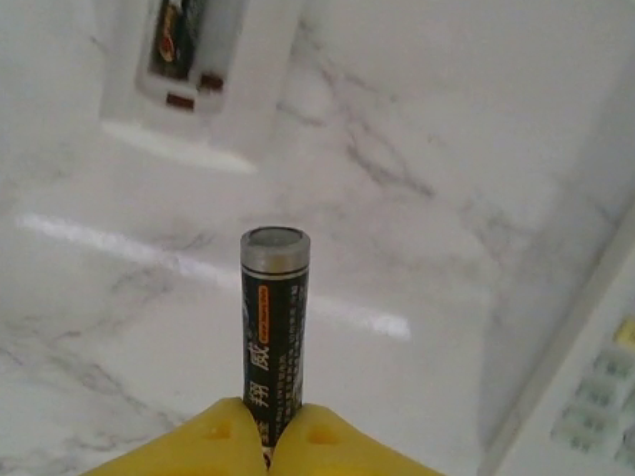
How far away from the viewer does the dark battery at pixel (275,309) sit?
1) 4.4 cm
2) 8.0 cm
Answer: 2
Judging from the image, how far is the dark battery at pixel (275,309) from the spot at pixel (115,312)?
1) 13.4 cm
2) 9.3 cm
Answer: 1
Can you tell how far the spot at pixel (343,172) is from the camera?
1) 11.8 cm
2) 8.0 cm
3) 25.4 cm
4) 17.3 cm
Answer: 4
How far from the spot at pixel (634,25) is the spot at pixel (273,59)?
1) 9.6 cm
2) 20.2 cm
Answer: 1
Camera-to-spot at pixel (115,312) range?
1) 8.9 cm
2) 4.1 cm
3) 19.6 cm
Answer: 3
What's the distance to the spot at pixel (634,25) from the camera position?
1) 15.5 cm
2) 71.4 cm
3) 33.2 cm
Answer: 1
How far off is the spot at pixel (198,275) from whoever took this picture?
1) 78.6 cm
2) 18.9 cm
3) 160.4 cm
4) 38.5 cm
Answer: 2
